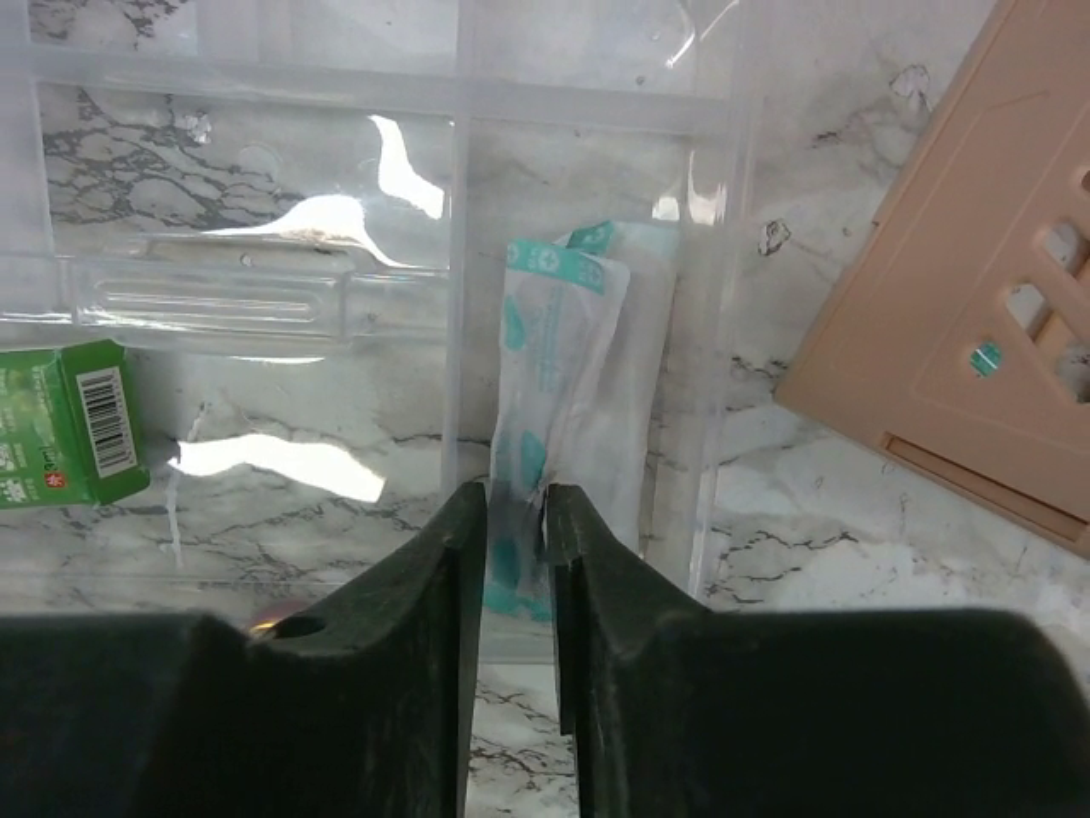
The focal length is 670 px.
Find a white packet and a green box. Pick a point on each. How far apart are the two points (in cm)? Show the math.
White packet: pixel (562, 392), depth ≈ 14.6 cm
Green box: pixel (67, 425), depth ≈ 13.3 cm
Difference in the image plane ≈ 10.0 cm
Depth difference = 14.6 - 13.3 = 1.3 cm
Total distance = sqrt(difference in the image plane^2 + depth difference^2) = sqrt(10.0^2 + 1.3^2) = 10.1 cm
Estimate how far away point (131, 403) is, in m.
0.143
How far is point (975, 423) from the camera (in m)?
0.104
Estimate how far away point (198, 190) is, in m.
0.146
